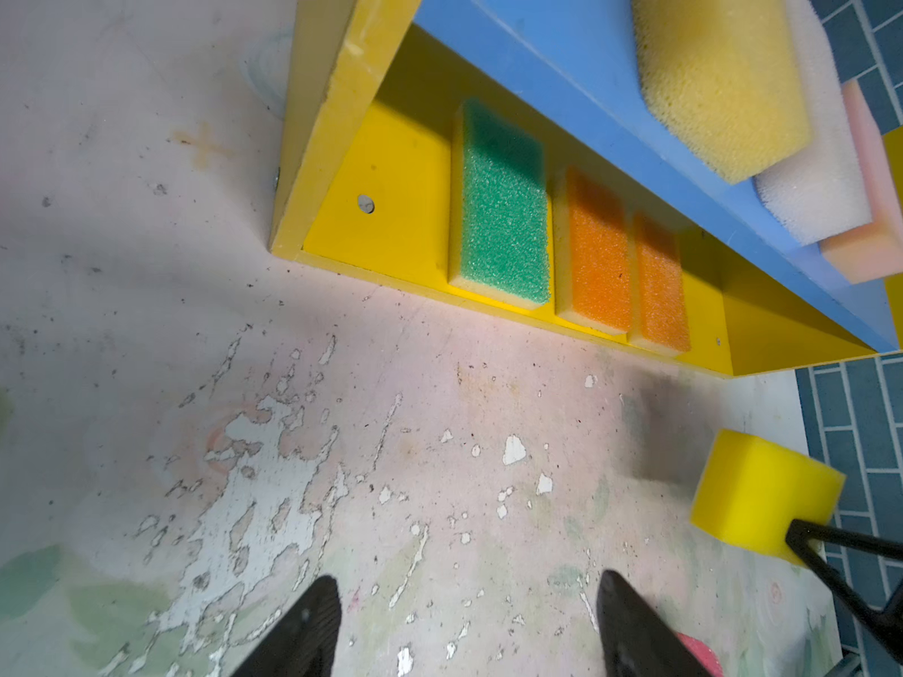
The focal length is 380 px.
Which direction, left or right from the camera's perspective, does the green sponge at 499,262 travel if someone pushes it directly toward the pale pink block at 868,252?
Answer: right
If you read the photo like a line of Hebrew text, does the pale pink block at 868,252 come before or after the middle?
Answer: before
